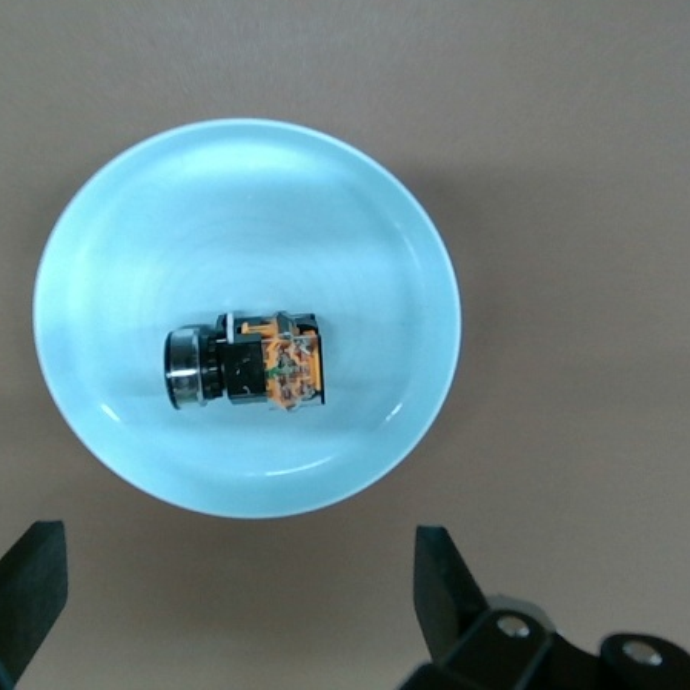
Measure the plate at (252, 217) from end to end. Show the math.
Real size ≈ 18.5 cm
Opposite edges: (34, 318), (460, 318)
Size in the image = 460 - 34 = 426 px
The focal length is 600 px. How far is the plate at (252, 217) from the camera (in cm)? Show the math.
Distance = focal length × real size / size in the image = 600 × 18.5 / 426 = 26.1 cm
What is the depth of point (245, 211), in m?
0.260
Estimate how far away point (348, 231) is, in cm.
26.3
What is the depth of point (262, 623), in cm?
34.0
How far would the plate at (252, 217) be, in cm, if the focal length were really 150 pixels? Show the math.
Distance = focal length × real size / size in the image = 150 × 18.5 / 426 = 6.5 cm
